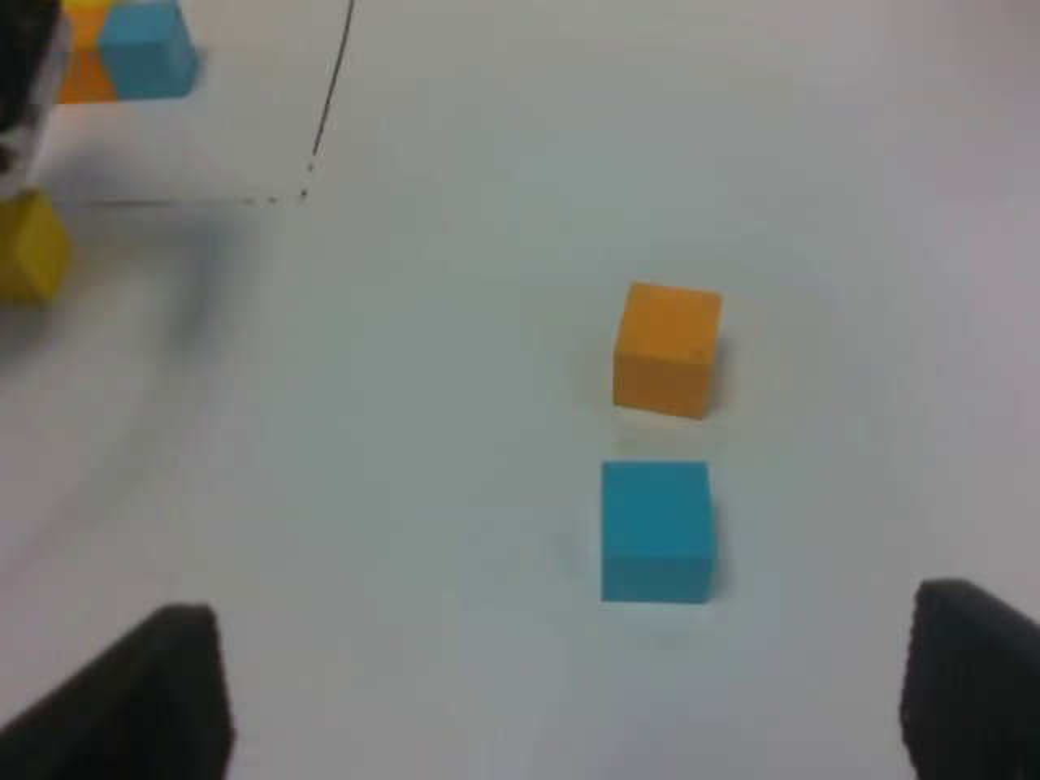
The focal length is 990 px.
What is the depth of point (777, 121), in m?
0.560
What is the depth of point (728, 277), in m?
0.489
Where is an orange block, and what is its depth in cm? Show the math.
Location: (667, 346)
Edges: (656, 412), (673, 287)
Apparent span = √((673 - 656)² + (412 - 287)²) = 126 px
Actual span ≈ 5.6 cm
Depth = focal length × actual span / apparent span = 990 × 5.6 / 126 = 44.0 cm
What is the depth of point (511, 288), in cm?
49.1
